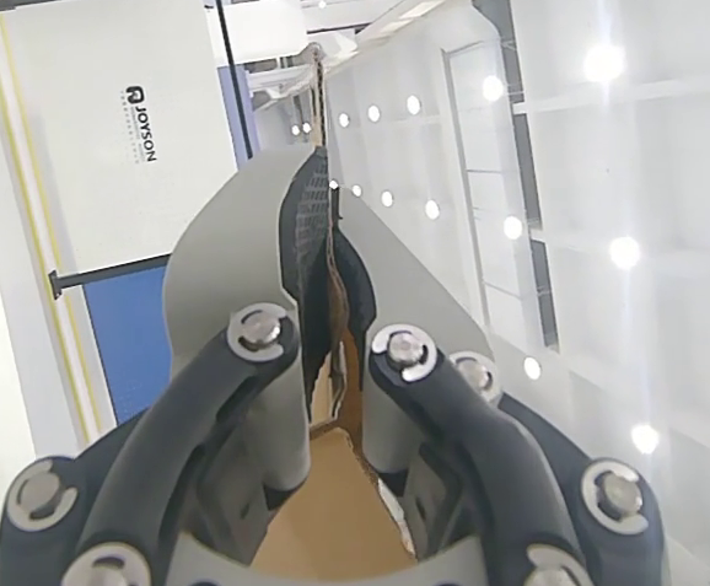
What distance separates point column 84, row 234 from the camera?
2973 mm
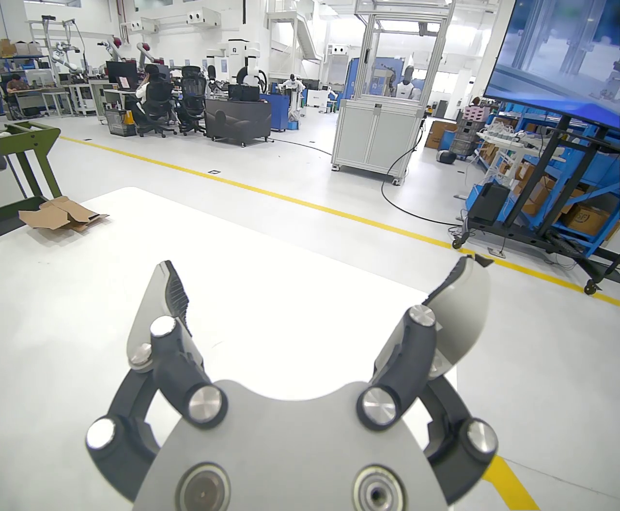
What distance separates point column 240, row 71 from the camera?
3181 mm
